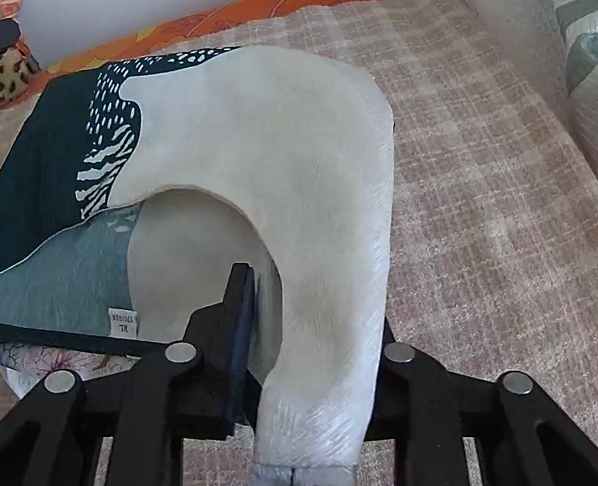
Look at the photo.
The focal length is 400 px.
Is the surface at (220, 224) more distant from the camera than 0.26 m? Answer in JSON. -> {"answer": false}
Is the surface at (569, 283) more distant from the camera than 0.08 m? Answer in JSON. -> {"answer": true}
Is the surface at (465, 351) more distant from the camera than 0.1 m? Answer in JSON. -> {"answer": true}
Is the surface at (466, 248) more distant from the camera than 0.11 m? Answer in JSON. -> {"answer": true}
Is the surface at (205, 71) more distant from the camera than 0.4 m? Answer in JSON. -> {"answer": false}
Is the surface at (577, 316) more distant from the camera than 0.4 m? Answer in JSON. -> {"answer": false}
